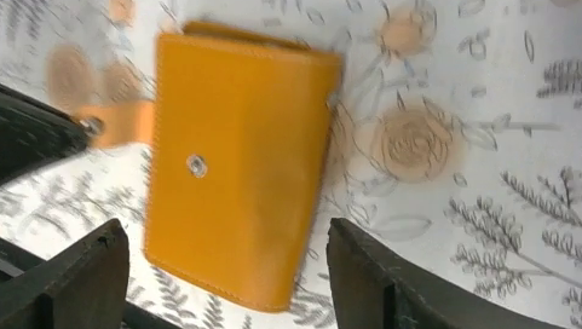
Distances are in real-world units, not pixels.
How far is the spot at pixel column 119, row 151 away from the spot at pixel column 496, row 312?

21.6 centimetres

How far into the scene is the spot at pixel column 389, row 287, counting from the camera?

9.6 centimetres

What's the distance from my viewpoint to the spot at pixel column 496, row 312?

8.6 centimetres

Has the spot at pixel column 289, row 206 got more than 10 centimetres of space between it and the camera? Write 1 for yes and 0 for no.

1

